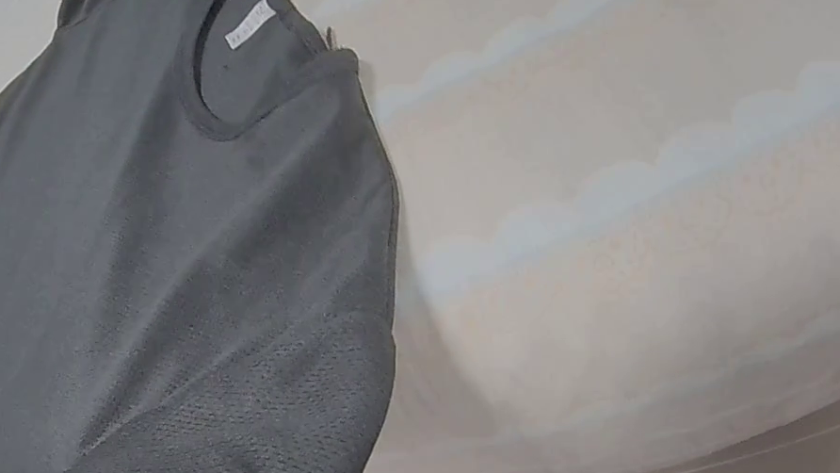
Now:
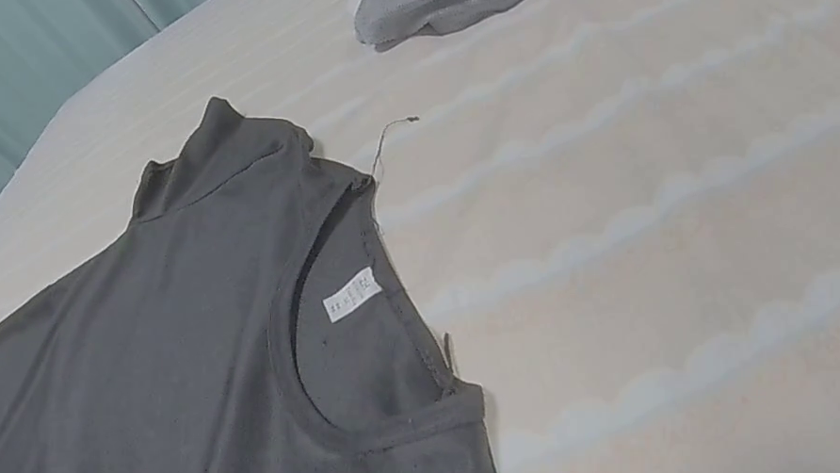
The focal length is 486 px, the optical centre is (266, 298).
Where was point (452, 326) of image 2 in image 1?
[336, 20]
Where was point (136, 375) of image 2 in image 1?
[62, 148]
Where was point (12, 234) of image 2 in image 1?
out of view
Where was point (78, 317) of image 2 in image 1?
[10, 124]
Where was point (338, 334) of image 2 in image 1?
[238, 58]
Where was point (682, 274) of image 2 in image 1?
out of view
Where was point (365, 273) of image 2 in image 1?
[261, 4]
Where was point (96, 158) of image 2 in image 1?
[22, 1]
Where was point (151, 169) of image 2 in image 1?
out of view
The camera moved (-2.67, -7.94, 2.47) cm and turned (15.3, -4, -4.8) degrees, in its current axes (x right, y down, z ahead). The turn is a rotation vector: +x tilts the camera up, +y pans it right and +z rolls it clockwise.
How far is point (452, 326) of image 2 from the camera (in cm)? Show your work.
Match in image 1: (336, 20)
Lens distortion: too large to triangulate
Depth ≈ 21.5 cm
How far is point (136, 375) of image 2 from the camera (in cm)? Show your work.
Match in image 1: (62, 148)
Lens distortion: too large to triangulate
Depth ≈ 32.3 cm
